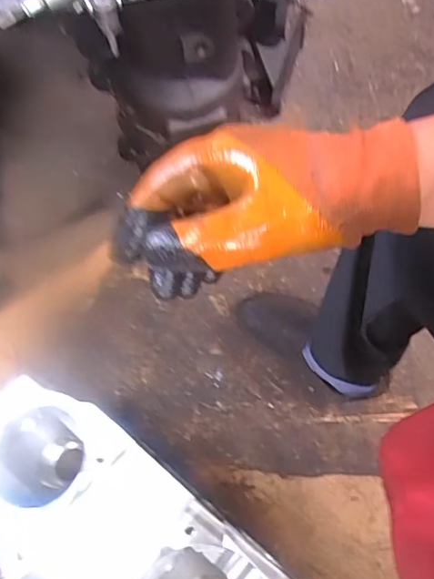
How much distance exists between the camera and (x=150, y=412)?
2.569 feet

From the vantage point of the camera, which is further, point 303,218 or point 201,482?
point 201,482

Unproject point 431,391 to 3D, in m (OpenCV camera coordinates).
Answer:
(0.344, 0.165, 0.773)

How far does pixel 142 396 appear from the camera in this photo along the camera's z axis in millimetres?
797

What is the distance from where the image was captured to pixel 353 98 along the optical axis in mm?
1030

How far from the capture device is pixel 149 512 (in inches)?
23.77

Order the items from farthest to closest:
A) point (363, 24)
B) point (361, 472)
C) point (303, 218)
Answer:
1. point (363, 24)
2. point (361, 472)
3. point (303, 218)

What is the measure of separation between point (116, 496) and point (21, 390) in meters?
0.182

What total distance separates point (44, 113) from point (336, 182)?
97.9cm

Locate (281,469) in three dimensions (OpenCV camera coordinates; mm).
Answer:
(99, 271, 734)

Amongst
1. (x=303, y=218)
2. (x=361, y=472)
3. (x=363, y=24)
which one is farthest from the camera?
(x=363, y=24)

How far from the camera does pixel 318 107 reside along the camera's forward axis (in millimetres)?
1016

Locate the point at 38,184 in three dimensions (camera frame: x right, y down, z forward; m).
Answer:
(-0.339, -0.194, 1.060)

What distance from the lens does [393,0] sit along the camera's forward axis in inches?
43.43

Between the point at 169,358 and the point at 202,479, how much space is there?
0.196 meters

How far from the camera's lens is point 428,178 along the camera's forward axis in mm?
279

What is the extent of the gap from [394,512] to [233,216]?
1.524ft

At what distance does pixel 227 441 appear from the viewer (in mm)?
755

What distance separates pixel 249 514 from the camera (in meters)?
0.712

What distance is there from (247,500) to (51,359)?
378mm

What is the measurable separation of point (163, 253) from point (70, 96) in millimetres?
932

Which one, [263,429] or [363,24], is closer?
[263,429]
